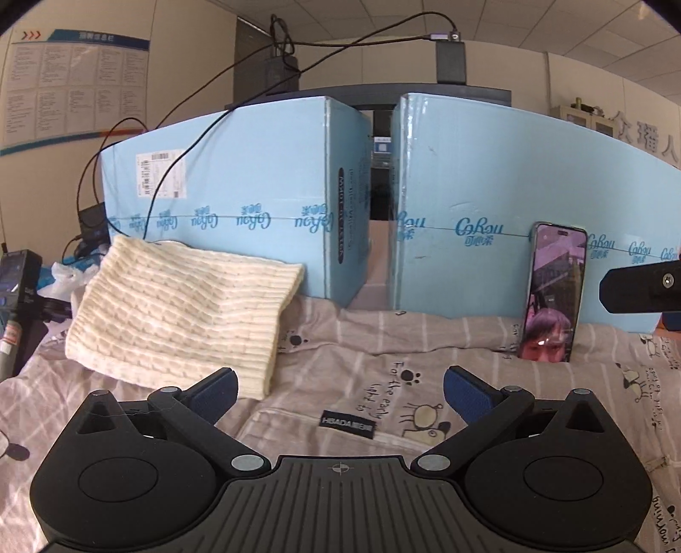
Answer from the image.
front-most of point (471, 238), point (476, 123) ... point (476, 123)
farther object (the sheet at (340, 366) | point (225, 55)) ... point (225, 55)
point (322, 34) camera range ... 296.8 cm
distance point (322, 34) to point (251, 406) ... 428.3 cm
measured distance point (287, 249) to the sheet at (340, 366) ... 15.5 cm
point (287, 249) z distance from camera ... 37.3 cm
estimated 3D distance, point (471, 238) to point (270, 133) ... 25.0 cm
